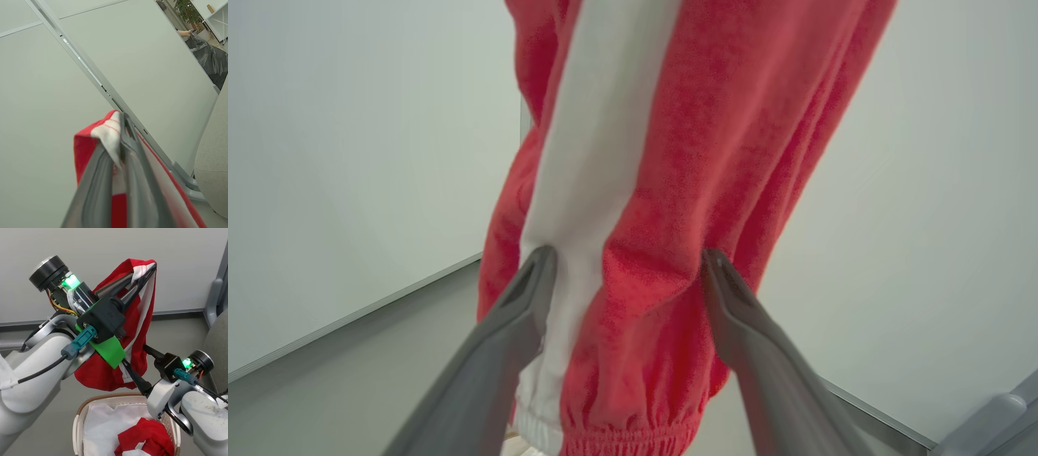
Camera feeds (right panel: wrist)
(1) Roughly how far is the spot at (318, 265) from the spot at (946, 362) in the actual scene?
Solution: 1.014 m
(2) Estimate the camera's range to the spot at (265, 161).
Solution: 0.415 m
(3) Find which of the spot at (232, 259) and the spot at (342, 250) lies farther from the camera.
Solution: the spot at (342, 250)
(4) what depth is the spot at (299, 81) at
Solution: 0.418 m
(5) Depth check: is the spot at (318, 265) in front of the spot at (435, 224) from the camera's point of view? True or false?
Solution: true
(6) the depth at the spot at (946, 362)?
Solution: 0.578 m
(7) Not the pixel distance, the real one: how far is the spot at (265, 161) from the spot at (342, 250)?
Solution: 0.169 m
